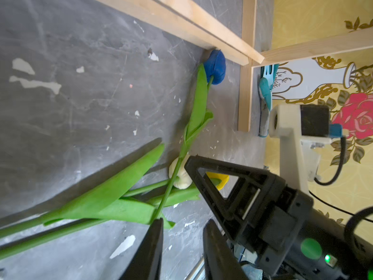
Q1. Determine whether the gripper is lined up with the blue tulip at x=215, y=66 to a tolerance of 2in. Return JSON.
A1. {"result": false}

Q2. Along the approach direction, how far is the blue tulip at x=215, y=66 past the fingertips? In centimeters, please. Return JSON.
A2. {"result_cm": 16.7}

